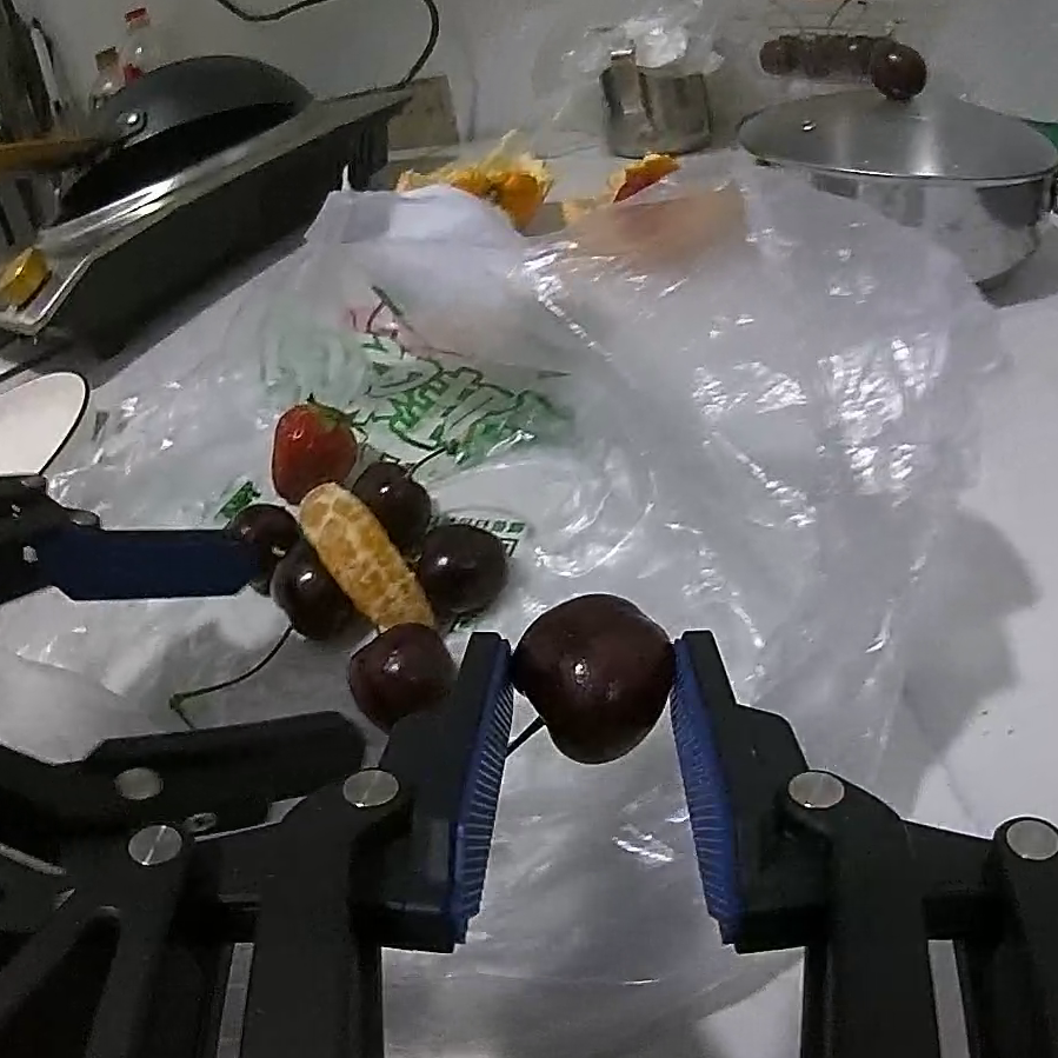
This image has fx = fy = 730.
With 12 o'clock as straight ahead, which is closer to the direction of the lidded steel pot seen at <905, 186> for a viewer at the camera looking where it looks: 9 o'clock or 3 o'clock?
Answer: 3 o'clock.
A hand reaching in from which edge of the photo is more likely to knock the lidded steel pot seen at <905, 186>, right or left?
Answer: Right.
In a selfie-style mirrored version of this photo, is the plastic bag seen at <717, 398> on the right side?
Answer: No.
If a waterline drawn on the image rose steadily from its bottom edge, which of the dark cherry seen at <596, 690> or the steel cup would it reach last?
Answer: The steel cup.
